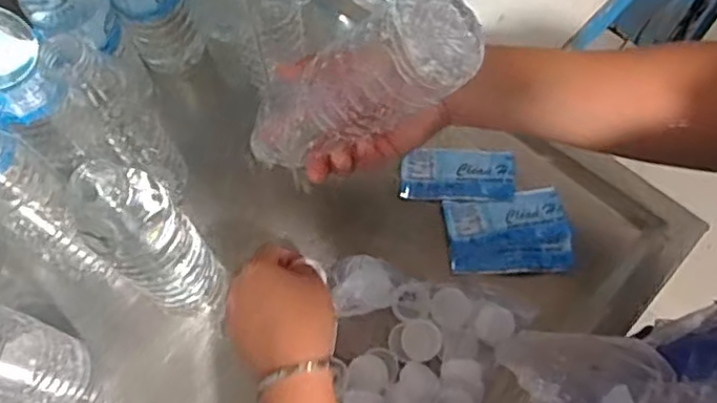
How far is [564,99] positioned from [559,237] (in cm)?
16.5

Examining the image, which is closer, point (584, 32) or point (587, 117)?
point (587, 117)

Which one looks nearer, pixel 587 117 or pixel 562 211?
pixel 587 117

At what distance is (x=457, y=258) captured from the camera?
558 millimetres

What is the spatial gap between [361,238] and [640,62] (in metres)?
0.262

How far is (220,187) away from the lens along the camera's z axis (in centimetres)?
57.5

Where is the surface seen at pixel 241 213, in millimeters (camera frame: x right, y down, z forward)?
(-102, 11, 573)

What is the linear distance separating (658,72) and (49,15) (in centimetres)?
42.4

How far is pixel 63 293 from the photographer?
565 millimetres

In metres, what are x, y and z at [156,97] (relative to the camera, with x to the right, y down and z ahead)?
(-0.195, -0.101, 0.629)

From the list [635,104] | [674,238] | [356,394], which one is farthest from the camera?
[674,238]

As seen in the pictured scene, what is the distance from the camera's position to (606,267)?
0.572m

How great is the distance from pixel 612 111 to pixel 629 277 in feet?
0.639

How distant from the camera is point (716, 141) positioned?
1.359ft

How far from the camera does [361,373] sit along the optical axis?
511 millimetres

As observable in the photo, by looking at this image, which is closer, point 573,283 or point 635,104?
point 635,104

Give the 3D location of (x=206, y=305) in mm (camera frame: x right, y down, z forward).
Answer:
(-129, 88, 556)

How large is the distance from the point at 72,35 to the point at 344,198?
255mm

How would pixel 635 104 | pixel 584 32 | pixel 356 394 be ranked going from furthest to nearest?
pixel 584 32
pixel 356 394
pixel 635 104

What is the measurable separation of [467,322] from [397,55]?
26.0 centimetres

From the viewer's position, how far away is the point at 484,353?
1.711 feet

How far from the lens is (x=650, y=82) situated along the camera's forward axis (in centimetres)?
41.7

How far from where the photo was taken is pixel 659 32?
161.4 cm
